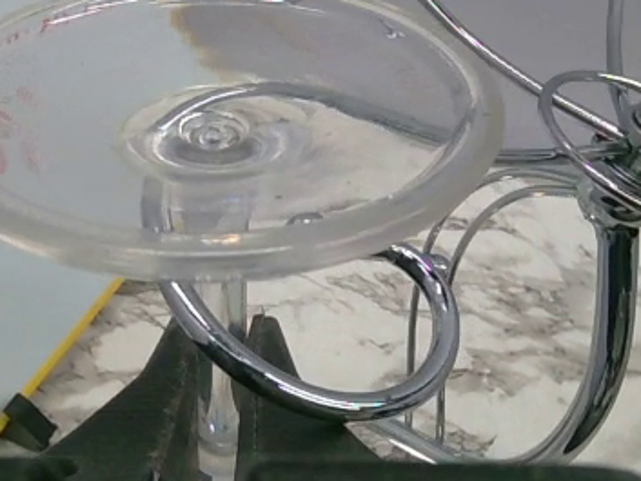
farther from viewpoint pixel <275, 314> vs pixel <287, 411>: pixel <275, 314>
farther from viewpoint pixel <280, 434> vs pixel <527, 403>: pixel <527, 403>
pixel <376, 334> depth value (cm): 52.7
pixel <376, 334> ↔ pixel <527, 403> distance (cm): 11.8
